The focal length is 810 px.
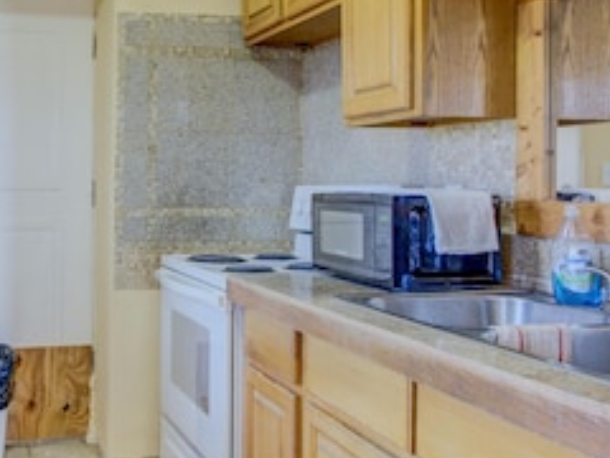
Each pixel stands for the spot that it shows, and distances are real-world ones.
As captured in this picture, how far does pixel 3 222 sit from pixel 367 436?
7.21 feet

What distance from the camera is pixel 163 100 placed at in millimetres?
3148

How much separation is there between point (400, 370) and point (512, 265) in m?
0.84

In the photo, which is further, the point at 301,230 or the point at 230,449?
the point at 301,230

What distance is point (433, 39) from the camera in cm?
214

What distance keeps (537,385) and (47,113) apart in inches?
106

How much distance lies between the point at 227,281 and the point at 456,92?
0.82 metres

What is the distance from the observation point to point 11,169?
334 centimetres

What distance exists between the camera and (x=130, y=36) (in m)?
3.09

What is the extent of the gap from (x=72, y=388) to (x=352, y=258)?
175 cm

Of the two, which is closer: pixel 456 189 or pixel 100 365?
pixel 456 189

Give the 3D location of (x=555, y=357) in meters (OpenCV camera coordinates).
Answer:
(0.48, 0.26, 1.77)

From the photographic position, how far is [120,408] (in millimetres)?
3175

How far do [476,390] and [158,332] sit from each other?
6.74 ft

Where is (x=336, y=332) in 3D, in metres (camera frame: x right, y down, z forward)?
(0.06, 0.22, 1.78)

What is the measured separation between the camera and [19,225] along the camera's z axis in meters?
3.37

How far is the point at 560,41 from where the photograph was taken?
2.16 m

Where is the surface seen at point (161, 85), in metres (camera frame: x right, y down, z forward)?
(-0.57, -0.57, 3.14)

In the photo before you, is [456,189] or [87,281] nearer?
[456,189]

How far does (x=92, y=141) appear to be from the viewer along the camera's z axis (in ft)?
11.4

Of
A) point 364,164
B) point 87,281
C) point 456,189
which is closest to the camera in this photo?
point 456,189

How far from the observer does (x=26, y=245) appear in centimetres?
339

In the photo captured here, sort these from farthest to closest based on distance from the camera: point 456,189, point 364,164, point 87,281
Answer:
1. point 87,281
2. point 364,164
3. point 456,189
